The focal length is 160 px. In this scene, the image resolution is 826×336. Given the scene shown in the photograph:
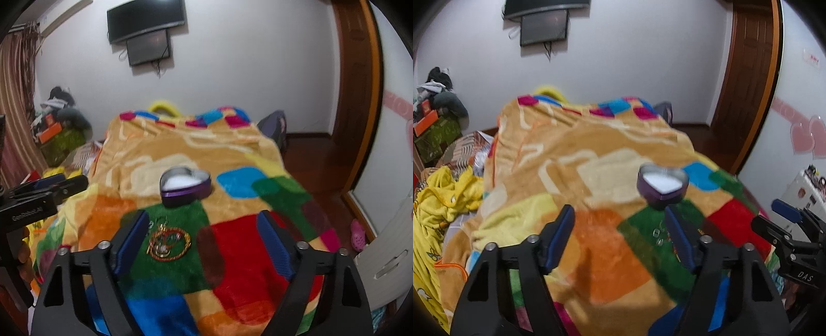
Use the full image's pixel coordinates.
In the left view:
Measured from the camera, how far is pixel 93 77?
1.172 meters

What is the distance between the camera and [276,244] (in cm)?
7.7

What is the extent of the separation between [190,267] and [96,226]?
169mm

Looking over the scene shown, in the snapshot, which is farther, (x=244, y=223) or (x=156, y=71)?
(x=156, y=71)

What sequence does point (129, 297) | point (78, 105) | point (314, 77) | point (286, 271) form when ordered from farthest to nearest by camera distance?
point (78, 105), point (314, 77), point (129, 297), point (286, 271)

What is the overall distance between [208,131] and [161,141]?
1.092 feet

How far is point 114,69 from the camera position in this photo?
116.2 cm

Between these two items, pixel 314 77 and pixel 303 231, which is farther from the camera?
pixel 314 77

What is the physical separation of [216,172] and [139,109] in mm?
1412

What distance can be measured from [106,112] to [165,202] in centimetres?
164.2

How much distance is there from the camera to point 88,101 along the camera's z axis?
4.322 feet

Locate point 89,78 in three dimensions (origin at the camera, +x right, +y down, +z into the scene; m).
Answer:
(-1.186, -0.977, 1.171)

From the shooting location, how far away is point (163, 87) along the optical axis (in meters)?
1.335

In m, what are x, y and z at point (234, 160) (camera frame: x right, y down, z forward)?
(0.080, -0.025, 0.380)

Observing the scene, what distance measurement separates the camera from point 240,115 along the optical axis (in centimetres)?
77.2

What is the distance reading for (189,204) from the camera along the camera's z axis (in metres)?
0.278

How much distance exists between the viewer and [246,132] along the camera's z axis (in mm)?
688
